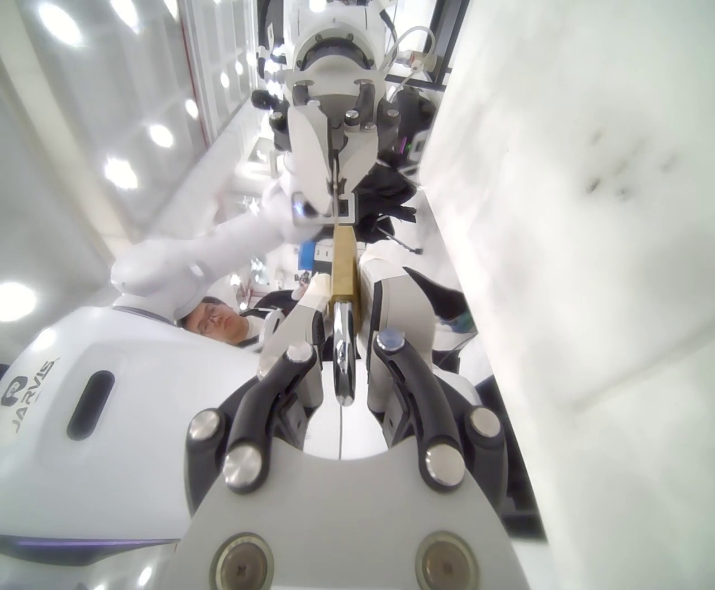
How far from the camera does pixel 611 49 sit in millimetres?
158

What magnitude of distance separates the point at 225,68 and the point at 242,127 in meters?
0.966

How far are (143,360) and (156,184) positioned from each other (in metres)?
4.565

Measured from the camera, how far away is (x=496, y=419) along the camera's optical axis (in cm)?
7.2

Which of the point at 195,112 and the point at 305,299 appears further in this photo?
the point at 195,112

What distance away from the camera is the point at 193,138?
427.1cm

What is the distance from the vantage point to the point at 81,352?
0.879ft

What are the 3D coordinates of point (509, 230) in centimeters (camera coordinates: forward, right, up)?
(26.0, 15.1, 5.3)

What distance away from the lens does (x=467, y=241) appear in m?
0.341

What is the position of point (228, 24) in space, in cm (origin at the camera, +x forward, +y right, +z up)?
(428.8, -218.0, 447.3)

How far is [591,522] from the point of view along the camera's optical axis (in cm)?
15.1

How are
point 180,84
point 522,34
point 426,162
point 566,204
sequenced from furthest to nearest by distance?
point 180,84 > point 426,162 > point 522,34 > point 566,204

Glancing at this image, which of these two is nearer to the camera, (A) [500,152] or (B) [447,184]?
(A) [500,152]

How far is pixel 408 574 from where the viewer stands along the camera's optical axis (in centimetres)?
4.4

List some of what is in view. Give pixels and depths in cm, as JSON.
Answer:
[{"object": "blocky brass lock", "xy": [343, 267], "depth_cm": 10.5}]

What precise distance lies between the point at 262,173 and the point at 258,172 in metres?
0.067

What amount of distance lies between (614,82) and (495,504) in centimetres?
24.9

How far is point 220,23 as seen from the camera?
4.141m
